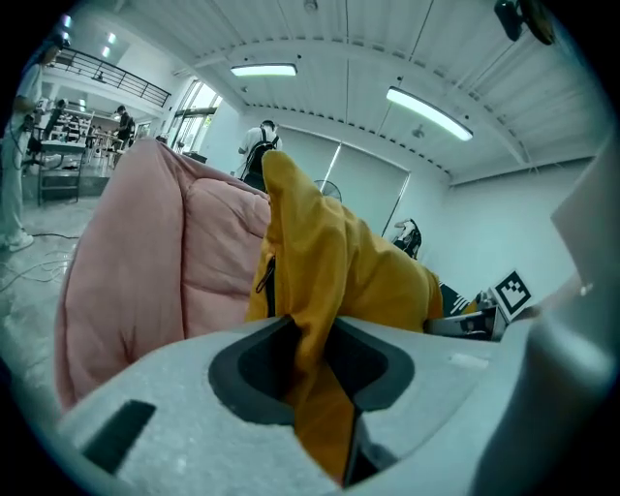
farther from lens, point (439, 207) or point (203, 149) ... point (203, 149)
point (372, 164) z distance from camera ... 3.01 m
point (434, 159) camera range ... 2.32 m
